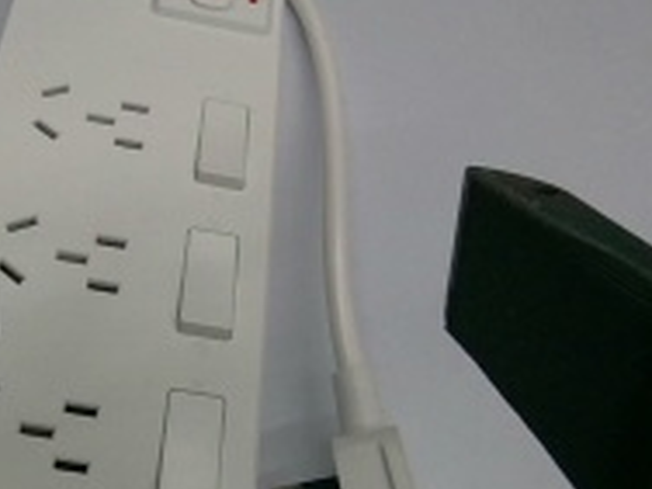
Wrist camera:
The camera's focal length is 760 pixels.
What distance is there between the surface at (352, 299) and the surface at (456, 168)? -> 8.0 centimeters
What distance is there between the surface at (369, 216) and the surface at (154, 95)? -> 7.9 centimeters
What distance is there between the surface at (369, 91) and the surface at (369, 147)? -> 2.4 centimeters
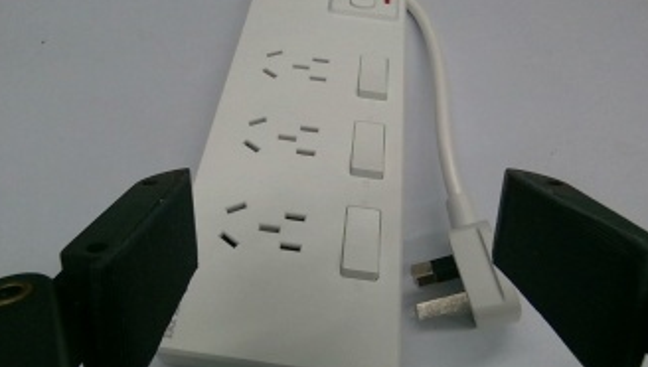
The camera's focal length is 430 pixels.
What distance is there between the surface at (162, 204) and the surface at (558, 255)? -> 8.0 centimeters
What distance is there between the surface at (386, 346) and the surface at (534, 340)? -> 7.1 centimeters
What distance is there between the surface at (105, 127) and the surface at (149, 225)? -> 15.8 centimeters
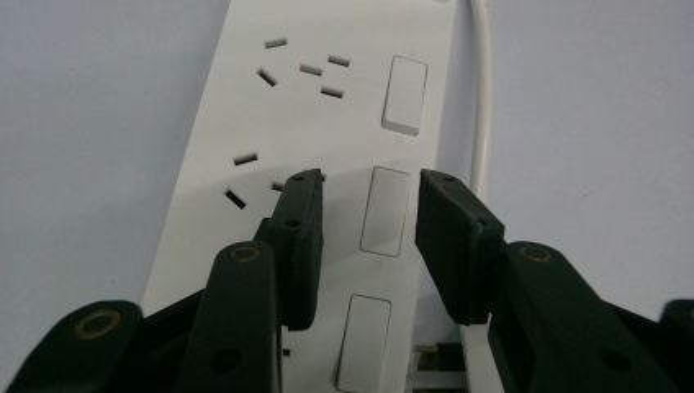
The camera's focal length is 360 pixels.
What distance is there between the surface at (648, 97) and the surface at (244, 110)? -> 20.2 centimeters
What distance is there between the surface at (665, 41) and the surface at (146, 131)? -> 26.1 centimeters
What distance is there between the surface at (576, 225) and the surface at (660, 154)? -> 6.4 centimeters
